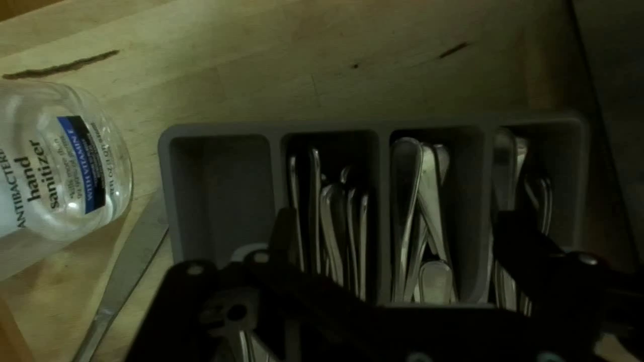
Query: distance from camera to point (601, 35)?
a. 179mm
b. 94mm
Result: a
Query: Would you say the cutlery tray at (219, 201) lies more than 530mm from where the camera is?
a. Yes
b. No
Result: b
Query: please estimate depth for the utensil at (431, 199)
a. 256mm
b. 415mm
Result: a
Query: Give me the range from the camera to point (328, 268).
a. 255mm
b. 92mm
c. 153mm
Result: a
Query: How far do you reckon the cutlery tray at (219, 201) is from point (448, 163)?
a. 100mm
b. 164mm
Result: b
Query: In this photo, does point (420, 89) lie less than 200mm from the point the shot was taken from?
a. No
b. Yes
Result: a
Query: Could you estimate how far point (118, 253) is from the camera?
a. 182mm
b. 278mm
Result: b
